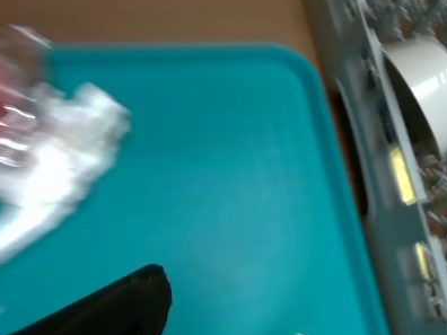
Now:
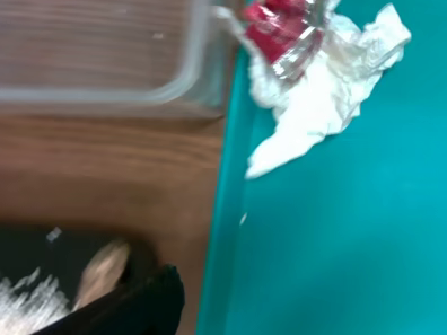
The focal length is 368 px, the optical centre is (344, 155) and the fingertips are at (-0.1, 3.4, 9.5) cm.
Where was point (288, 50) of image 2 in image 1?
out of view
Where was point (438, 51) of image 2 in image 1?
[161, 117]
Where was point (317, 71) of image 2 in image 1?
[47, 153]
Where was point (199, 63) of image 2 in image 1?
out of view
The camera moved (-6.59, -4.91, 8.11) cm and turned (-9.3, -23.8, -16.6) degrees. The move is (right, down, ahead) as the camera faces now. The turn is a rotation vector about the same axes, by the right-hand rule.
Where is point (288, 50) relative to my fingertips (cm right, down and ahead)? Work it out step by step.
Same point in image 1: out of view, so can't triangulate
Estimated depth ≈ 22.6 cm
Right of the camera = (x − centre x) × depth / focal length = (288 − 344) × 22.6 / 368 = -3.4 cm
Down from the camera = (y − centre y) × depth / focal length = (50 − 155) × 22.6 / 368 = -6.4 cm
Offset = (right, down, depth) − fingertips = (-3.4, -6.4, 22.6) − (-0.1, 3.4, 9.5) = (-3.3, -9.8, 13.1) cm
Would the fingertips close on that exact spot? no
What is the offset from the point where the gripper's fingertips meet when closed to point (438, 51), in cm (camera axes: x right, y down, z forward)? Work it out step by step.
Same point in image 1: (161, 117)
Lens distortion: small
With the camera's turn undone = (161, 117) rotated by (9.3, 23.8, 16.6) degrees = (347, 35)
Shift in x = 347 − 438 = -91 px
Pixels from centre = 347 − 344 = 3 px
Depth = (focal length × move right − pixels from centre × move ahead) / shift = (368 × (-6.59) − 3 × 8.11) / (-91) = (-2425.12 − 24.33) / (-91) = -2449.45 / (-91) = 26.9 cm
Right of the camera = (x − centre x) × depth / focal length = (438 − 344) × 26.9 / 368 = 6.9 cm
Down from the camera = (y − centre y) × depth / focal length = (51 − 155) × 26.9 / 368 = -7.6 cm
Offset = (right, down, depth) − fingertips = (6.9, -7.6, 26.9) − (-0.1, 3.4, 9.5) = (7.0, -11.0, 17.4) cm
Would the fingertips close on that exact spot? no
